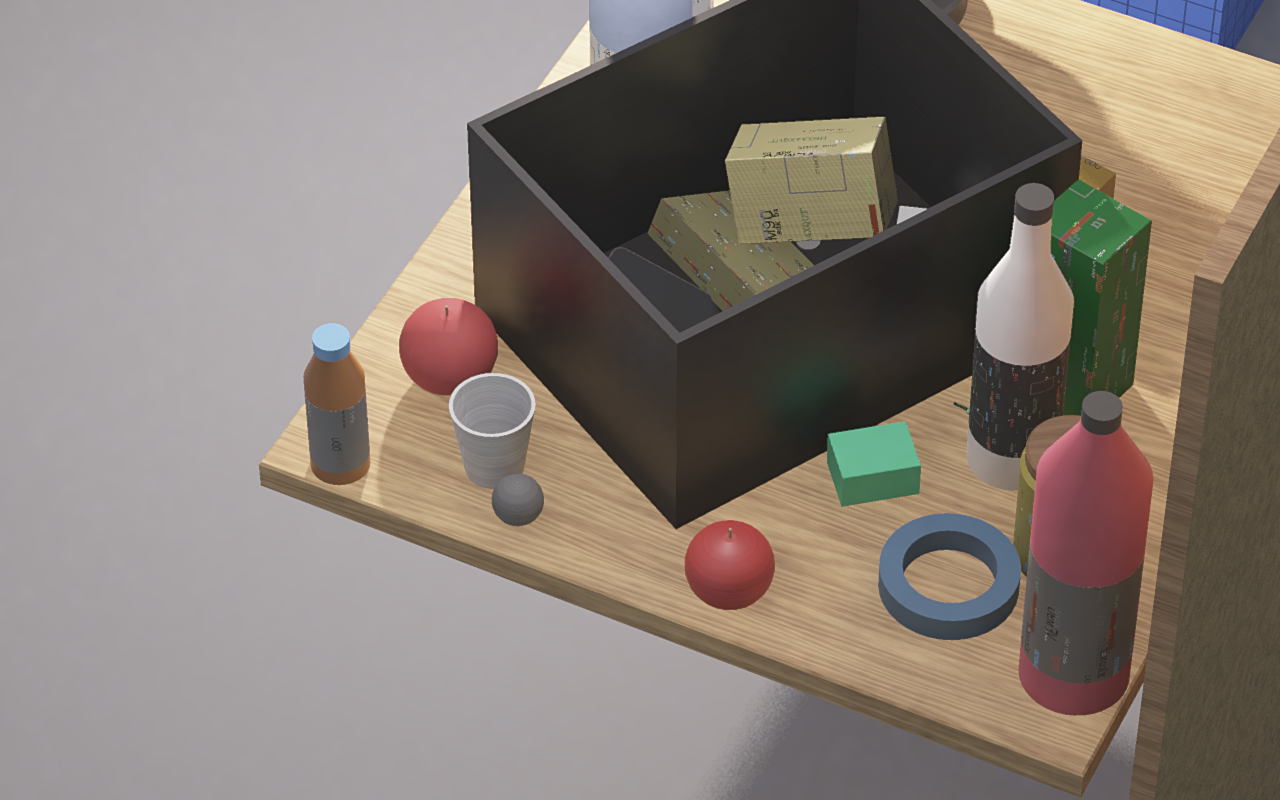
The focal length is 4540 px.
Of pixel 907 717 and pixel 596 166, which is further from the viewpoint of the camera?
pixel 596 166

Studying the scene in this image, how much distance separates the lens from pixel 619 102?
12.415 feet

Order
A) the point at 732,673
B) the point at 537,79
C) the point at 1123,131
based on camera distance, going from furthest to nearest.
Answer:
the point at 537,79
the point at 732,673
the point at 1123,131

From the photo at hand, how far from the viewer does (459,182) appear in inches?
194.55

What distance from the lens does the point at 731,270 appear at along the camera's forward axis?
149.03 inches

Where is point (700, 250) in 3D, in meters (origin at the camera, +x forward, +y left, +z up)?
(3.812, -0.051, 0.125)

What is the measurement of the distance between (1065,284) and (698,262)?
0.364 m

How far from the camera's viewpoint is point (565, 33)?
510.3 cm

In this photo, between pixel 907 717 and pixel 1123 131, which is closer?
pixel 907 717

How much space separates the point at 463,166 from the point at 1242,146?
120.6 centimetres

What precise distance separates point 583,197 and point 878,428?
1.091 feet

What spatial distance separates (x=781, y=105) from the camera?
391.8cm

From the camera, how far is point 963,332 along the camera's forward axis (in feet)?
12.329

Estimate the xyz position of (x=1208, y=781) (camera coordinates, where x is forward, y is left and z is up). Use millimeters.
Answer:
(3682, -461, -309)

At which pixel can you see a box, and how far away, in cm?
[811,180], 378.0 cm

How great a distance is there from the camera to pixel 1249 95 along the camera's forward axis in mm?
4037

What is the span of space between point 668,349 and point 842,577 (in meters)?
0.254

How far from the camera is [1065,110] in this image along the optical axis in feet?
13.202
